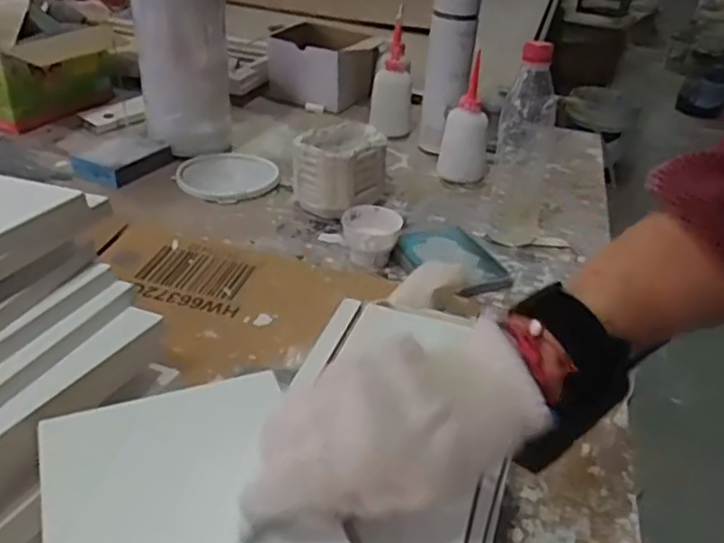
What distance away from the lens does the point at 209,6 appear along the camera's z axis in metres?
0.82

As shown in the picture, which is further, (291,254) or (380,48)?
(380,48)

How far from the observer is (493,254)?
0.75 metres

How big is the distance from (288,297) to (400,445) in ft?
1.26

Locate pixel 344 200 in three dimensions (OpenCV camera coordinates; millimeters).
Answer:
(-18, -83, 776)

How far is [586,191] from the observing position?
0.91 metres

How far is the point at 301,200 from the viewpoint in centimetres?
80.3

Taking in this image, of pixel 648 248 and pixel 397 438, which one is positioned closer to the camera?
pixel 397 438

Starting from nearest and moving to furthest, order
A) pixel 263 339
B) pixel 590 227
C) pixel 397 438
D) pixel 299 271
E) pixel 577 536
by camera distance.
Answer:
pixel 397 438 < pixel 577 536 < pixel 263 339 < pixel 299 271 < pixel 590 227

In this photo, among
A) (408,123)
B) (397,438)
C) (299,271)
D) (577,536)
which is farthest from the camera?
(408,123)

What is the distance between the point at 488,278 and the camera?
0.69m

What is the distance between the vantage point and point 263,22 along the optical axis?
1.61 m

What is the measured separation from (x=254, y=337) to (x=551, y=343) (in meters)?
0.35

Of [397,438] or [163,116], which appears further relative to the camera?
[163,116]

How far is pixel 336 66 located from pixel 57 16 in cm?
40.8

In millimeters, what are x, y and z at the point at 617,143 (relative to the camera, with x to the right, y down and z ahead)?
(1058, -529, 2676)

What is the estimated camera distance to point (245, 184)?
836mm

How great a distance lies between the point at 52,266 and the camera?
16.51 inches

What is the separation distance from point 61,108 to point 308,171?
0.43 meters

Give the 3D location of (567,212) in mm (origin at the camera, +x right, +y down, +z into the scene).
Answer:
(274, -78, 859)

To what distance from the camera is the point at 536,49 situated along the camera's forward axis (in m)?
0.68

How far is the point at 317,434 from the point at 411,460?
40 mm

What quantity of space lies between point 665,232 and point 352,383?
0.17m
